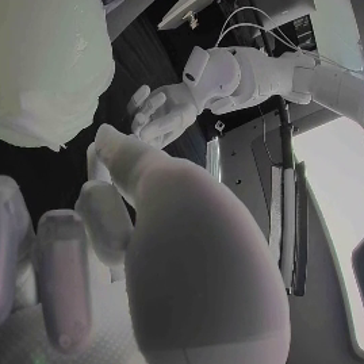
<question>In the actual world, the point at x=193, y=137 is how far from the point at x=212, y=141? Measure in m. Tell me briefly.</question>
<answer>About 0.72 metres apart.</answer>
<question>Distance of the point at x=15, y=165 from the lens? Measure in m. Answer in a sentence.</question>
<answer>The point at x=15, y=165 sits about 0.44 metres away.</answer>
<question>What's the z-distance of the point at x=227, y=122 from the camera? Measure in m. Answer in a sentence.</question>
<answer>Its depth is about 3.03 metres.</answer>
<question>What's the as-the-crow-flies distance from the point at x=242, y=123 to the point at x=212, y=15? Measure in m. Tell me briefly.</question>
<answer>Looks like 1.43 metres.</answer>
<question>farther from camera: the point at x=212, y=141 or the point at x=212, y=15? Answer in a sentence.</question>
<answer>The point at x=212, y=141 is further.</answer>
